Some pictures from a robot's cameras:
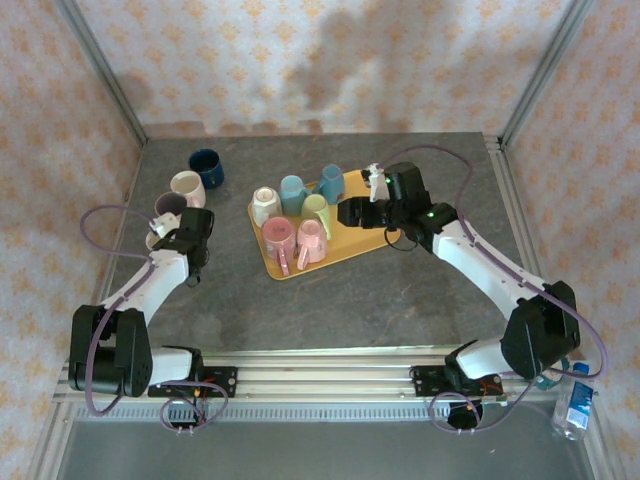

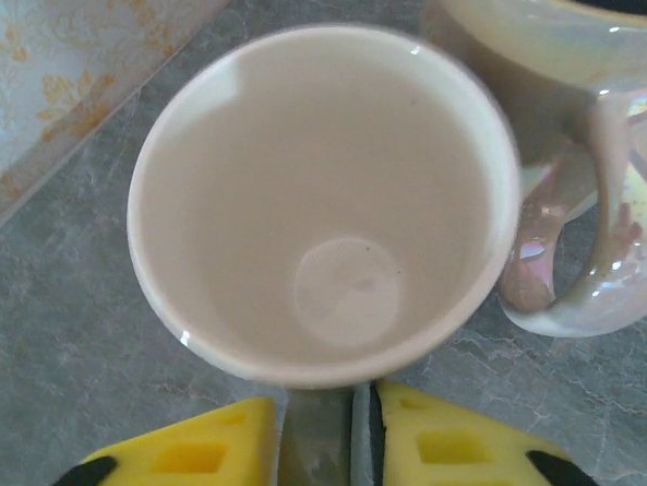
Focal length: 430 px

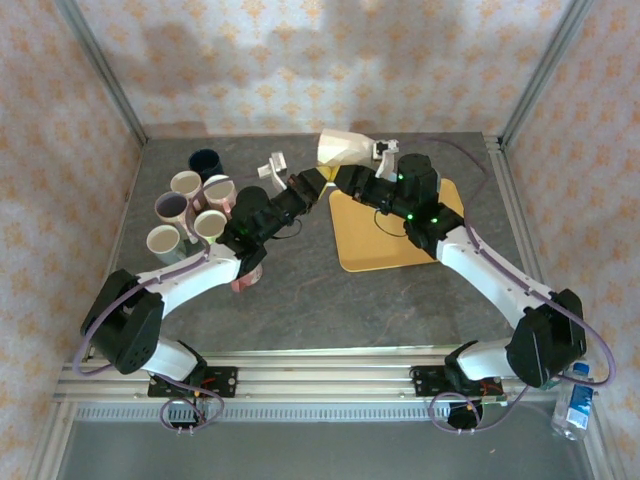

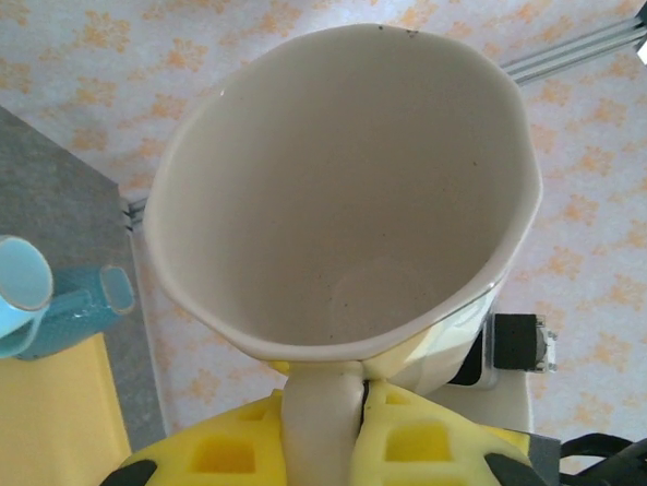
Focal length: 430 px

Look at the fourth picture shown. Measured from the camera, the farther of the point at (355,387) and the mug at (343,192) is the mug at (343,192).
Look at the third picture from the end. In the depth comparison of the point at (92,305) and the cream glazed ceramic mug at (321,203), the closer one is the cream glazed ceramic mug at (321,203).
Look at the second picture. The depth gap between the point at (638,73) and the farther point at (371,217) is 2.0 in.
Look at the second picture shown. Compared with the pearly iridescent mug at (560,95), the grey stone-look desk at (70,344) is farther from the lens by 4.1 in.
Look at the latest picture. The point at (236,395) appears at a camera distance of 27.2 in.
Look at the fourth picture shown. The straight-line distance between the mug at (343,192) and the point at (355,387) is 3.0 in.
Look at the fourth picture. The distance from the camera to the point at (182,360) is 28.4 in.
